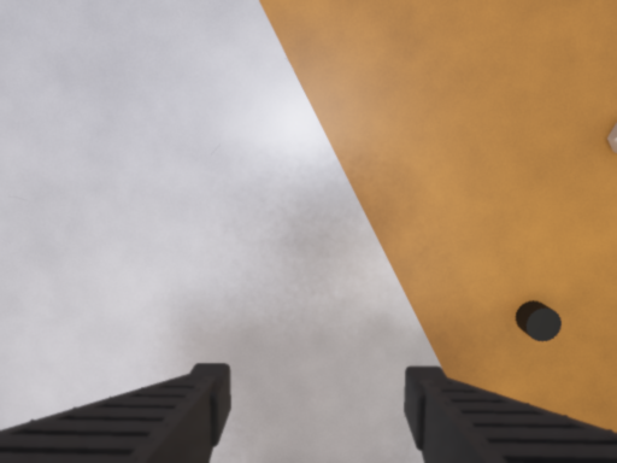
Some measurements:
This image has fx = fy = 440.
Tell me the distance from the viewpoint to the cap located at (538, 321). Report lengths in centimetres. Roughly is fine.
Around 22 centimetres.

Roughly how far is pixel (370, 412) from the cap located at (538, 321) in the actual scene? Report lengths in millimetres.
Straight line: 100 millimetres.

